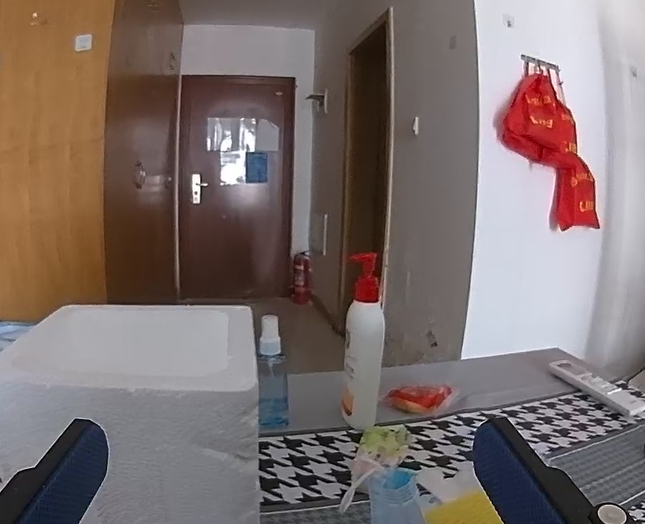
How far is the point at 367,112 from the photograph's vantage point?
283.6cm

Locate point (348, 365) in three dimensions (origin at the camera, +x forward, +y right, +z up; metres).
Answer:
(0.476, 0.030, -0.114)

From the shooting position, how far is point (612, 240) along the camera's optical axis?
5.523 feet

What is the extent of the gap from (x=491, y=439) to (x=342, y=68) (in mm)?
3233

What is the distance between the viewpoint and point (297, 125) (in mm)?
3855

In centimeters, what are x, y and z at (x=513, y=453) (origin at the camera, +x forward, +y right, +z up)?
(8.7, 4.4, -4.3)

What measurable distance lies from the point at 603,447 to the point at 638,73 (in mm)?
2063

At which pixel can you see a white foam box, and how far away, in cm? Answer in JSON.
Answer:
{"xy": [136, 432], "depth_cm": 21.5}

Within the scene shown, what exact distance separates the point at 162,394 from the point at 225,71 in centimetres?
393.1

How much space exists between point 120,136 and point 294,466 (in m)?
1.48

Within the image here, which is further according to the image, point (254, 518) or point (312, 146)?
point (312, 146)

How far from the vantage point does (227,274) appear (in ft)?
12.83

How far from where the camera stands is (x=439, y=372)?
0.65 m

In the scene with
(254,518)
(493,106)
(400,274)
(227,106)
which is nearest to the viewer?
(254,518)

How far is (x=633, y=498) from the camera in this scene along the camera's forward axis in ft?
1.02

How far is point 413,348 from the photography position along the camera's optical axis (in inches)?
77.64

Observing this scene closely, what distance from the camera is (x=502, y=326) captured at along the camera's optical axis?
62.76 inches

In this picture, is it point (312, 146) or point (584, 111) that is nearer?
point (584, 111)
